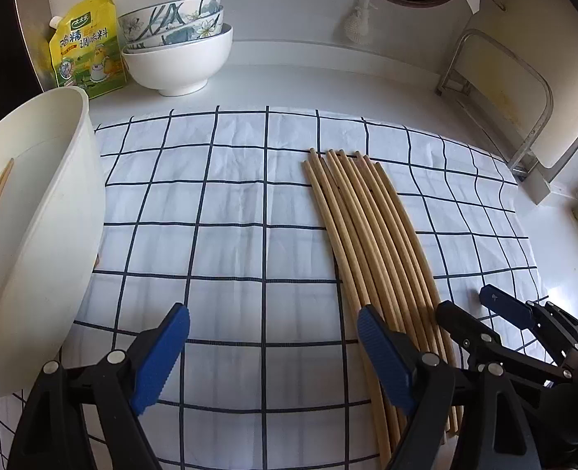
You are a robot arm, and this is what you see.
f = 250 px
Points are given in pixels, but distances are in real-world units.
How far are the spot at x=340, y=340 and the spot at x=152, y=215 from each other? 15.4 cm
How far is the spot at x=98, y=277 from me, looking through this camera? 13.6 cm
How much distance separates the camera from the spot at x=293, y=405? 11.6 cm
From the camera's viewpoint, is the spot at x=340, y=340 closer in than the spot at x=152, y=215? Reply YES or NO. YES
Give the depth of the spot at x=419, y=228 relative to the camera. 18.9 cm
